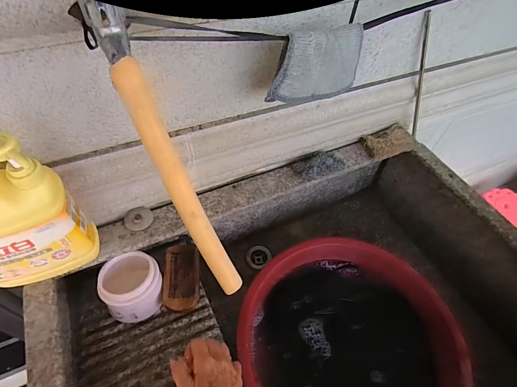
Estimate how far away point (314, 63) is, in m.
0.396
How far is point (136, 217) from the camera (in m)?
0.536
